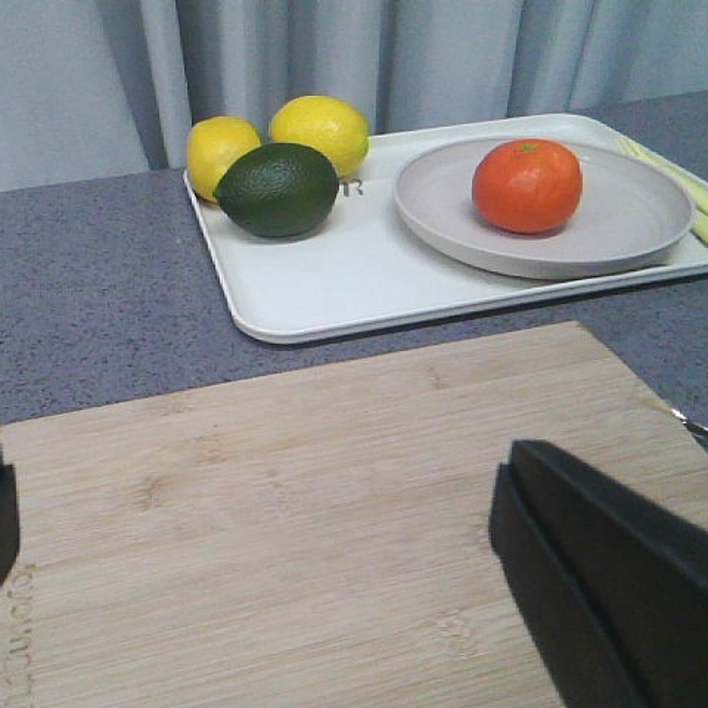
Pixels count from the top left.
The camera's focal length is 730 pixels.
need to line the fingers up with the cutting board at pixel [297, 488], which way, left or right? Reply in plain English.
Right, I think.
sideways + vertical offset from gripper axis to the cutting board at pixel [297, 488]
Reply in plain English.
The gripper should go 0.9 inches to the right and 4.1 inches down.
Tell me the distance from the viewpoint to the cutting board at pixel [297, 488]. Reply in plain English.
It's 12.3 inches away.
